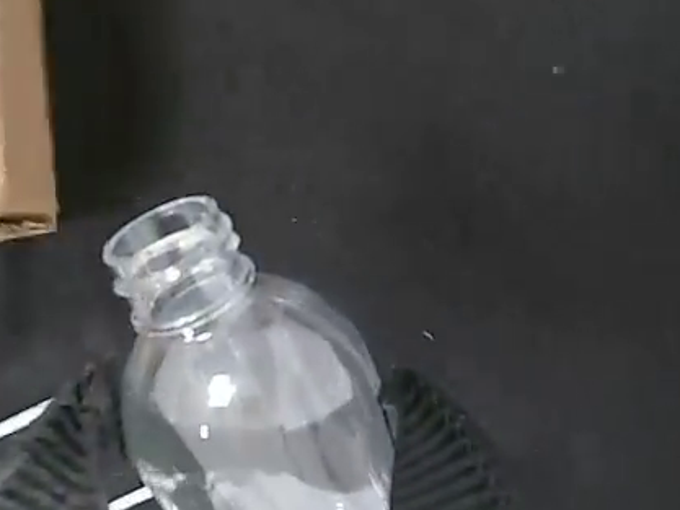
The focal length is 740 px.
1. From this vantage point, how far off is point 250,186 (centimeters)? Roughly is fine.
~20 centimetres.
2. From point 449,12, how far is point 250,186 (centimeters)? Roughly is fine.
~7 centimetres.
3. So how far away from us is point 341,8 in this picture (centimeters)? Roughly is fine.
~20 centimetres.
4. What's the spatial distance between point 633,194 and point 597,453 (centimeters)? Roughly is fine.
~7 centimetres.
5. What's the distance to point 558,458 from the camera position (centimeters)? Roughly is fine.
~21 centimetres.
